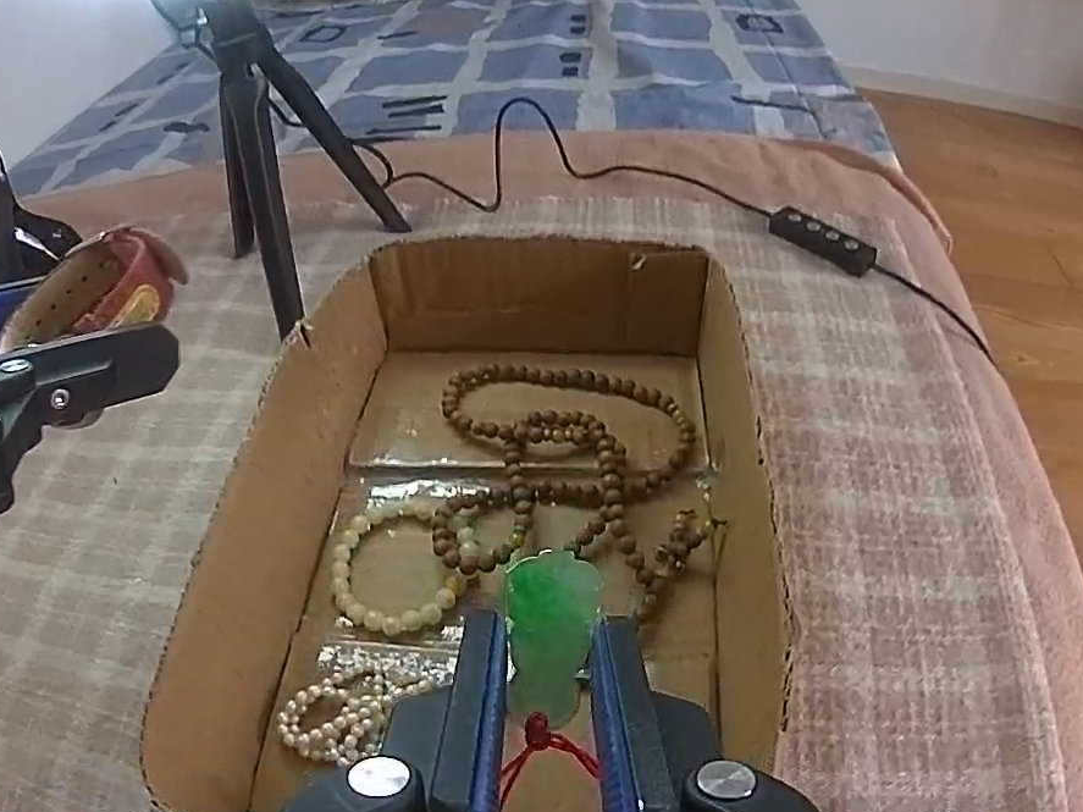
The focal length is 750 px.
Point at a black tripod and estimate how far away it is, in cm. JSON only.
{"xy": [241, 48], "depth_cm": 32.9}
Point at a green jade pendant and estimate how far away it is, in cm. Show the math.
Position in the image: (546, 589)
Endpoints: (537, 713), (557, 551)
Apparent span = √((557 − 537)² + (713 − 551)²) = 163 px
Physical span ≈ 2.8 cm
Depth = focal length × physical span / apparent span = 750 × 2.8 / 163 = 12.9 cm
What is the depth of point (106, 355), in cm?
15.8
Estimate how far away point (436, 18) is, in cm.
89.6
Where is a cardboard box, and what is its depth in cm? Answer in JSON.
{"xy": [349, 423], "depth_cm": 32.9}
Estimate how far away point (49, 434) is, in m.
0.365
